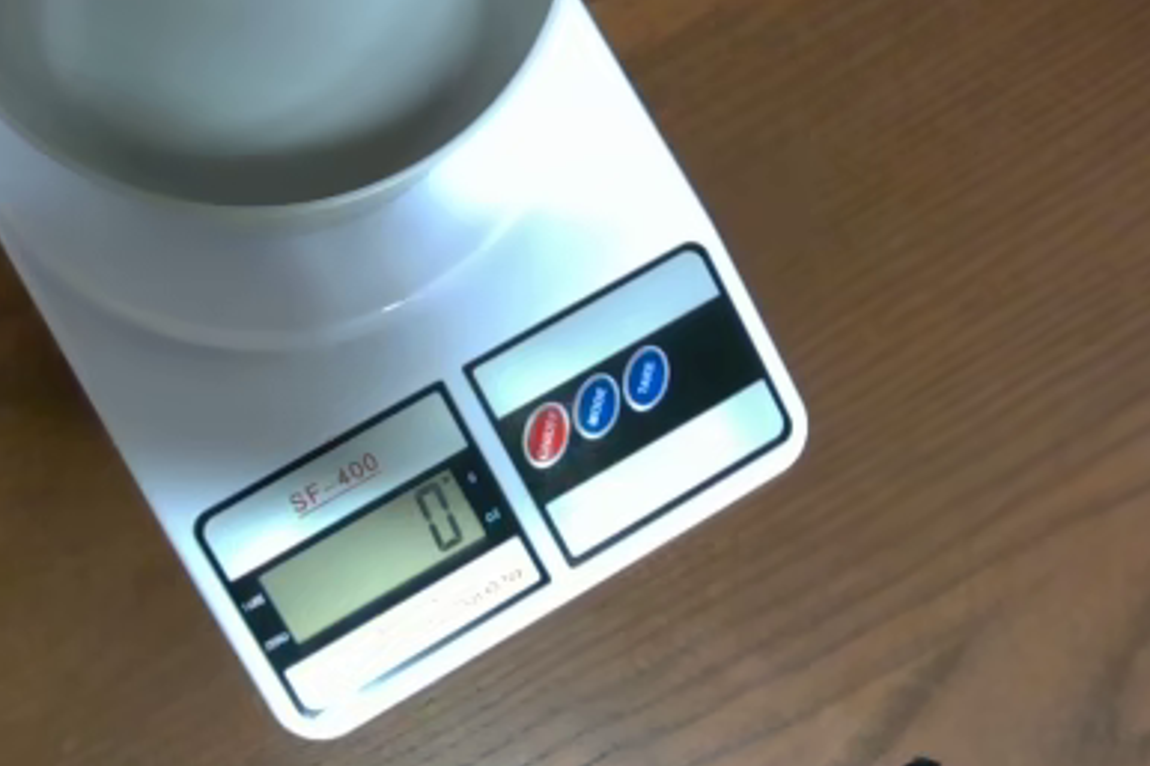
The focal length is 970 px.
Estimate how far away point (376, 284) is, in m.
0.216
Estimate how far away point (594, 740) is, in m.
0.248
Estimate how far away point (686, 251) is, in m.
0.238
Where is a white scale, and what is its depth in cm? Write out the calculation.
Pixel: (439, 394)
Edge pixels: (101, 419), (642, 111)
Size in the image = √((642 − 101)² + (419 − 111)²) = 623 px
Real size ≈ 15.0 cm
Depth = focal length × real size ÷ size in the image = 970 × 15.0 ÷ 623 = 23.4 cm
